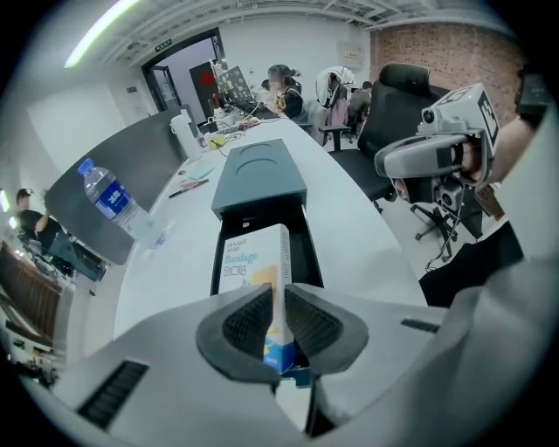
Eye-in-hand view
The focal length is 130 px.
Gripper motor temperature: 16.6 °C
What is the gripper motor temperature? 16.6 °C
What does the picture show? A gripper's two dark jaws are over a Bandage box in an open dark container on a white table in an office.
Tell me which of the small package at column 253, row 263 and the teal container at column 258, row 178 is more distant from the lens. That's the teal container.
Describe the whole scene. A wide-angle view shows a white table with an open dark container holding a Bandage box, a water bottle with a blue cap, and some small items further back. A black office chair and another white gripper-like device are on the right. People are in the background of the office, which has a brick wall and a bright ceiling light.
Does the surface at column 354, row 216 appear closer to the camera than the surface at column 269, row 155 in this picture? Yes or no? yes
